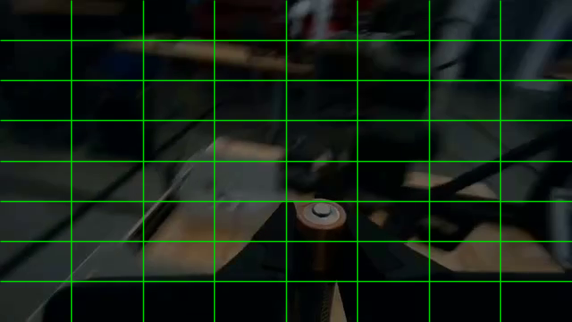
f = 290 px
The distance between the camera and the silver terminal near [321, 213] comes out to 0.3 feet.
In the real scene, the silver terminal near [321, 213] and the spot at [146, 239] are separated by 1.5 feet, point to point.
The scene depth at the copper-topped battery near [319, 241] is 0.3 feet.
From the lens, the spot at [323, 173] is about 0.9 feet away.
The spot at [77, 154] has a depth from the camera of 7.4 feet.
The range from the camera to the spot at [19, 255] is 4.6 feet.
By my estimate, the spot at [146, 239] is 1.5 feet from the camera.
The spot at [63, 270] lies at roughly 4.5 feet from the camera.
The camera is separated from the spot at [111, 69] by 9.2 feet.
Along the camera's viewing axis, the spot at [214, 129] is 9.5 feet out.
